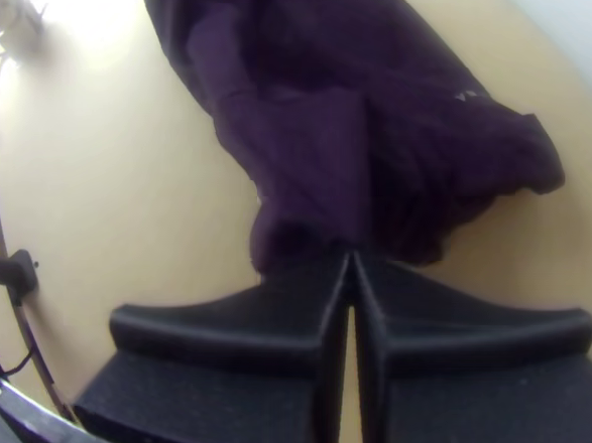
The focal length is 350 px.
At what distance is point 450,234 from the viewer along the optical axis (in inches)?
11.66

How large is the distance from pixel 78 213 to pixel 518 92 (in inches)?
20.27

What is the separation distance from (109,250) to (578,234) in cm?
48.7

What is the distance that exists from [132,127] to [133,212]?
0.300 ft

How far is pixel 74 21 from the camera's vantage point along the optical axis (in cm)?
36.6

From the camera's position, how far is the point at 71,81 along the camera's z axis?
1.118 ft

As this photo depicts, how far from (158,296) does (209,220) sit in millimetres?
83

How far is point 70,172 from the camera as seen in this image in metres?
0.314

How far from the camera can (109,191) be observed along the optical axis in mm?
309

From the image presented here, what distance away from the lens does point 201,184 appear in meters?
0.310

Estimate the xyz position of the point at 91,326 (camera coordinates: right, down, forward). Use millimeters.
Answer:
(-198, 106, 280)

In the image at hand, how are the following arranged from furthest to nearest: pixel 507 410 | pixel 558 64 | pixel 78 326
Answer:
pixel 558 64
pixel 78 326
pixel 507 410

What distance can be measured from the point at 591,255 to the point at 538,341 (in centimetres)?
39.0

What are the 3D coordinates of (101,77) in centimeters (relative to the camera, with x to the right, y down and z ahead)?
(-24.0, -15.8, 34.0)

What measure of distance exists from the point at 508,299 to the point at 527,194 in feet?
0.377

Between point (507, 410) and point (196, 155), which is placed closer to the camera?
point (507, 410)

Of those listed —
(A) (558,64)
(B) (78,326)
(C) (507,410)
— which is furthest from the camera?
(A) (558,64)

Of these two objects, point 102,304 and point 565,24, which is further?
point 565,24

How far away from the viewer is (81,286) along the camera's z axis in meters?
0.288

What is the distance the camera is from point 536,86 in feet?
1.101

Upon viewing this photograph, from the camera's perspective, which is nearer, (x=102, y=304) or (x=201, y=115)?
(x=102, y=304)

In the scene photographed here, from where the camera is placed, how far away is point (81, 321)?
0.920ft

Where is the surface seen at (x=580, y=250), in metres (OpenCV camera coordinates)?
(0.308, 0.046, 0.288)
